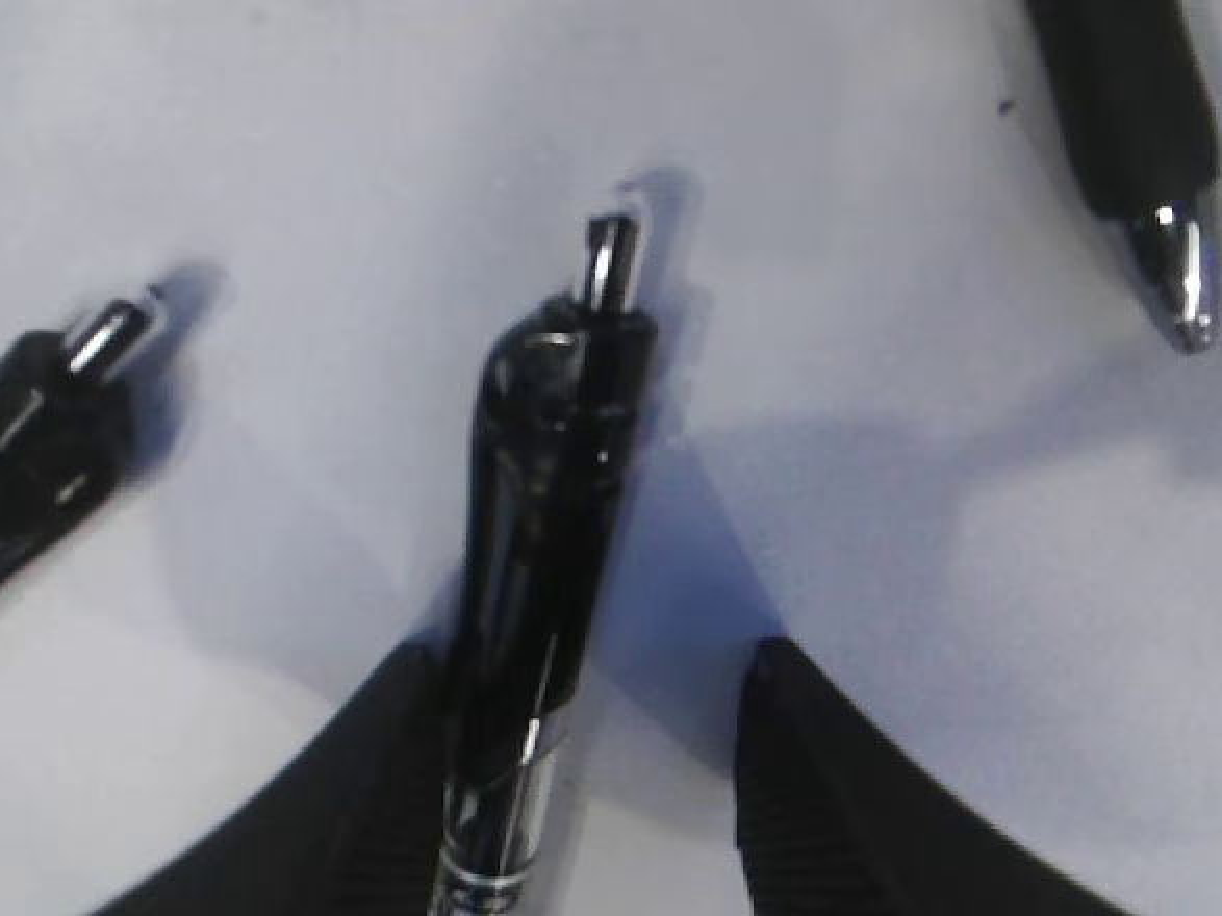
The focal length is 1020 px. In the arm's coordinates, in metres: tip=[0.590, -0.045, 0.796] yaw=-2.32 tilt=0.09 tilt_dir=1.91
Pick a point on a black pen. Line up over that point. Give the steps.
Black pen: pixel (34, 448)
Spot straight below the gripper: (585, 675)
Gap right in the picture ≈ -0.052 m
Gap up in the picture ≈ 0.034 m
Picture right, in the arm's axes = (cos(yaw), sin(yaw)) = (cos(-2.32), sin(-2.32)) = (-0.681, -0.732)
Picture up, in the arm's axes = (-sin(yaw), cos(yaw)) = (0.732, -0.681)
Move = gap right × picture right + gap up × picture up = -0.052 × (-0.681, -0.732) + 0.034 × (0.732, -0.681) = (0.060, 0.015) m
New position = tip + move = (0.590, -0.045) + (0.060, 0.015) = (0.650, -0.030) m
Length of the move = √(0.060² + 0.015²) = 0.062 m
Lined up before moving (within 0.02 m)? 0.062 ≥ 0.02, so no
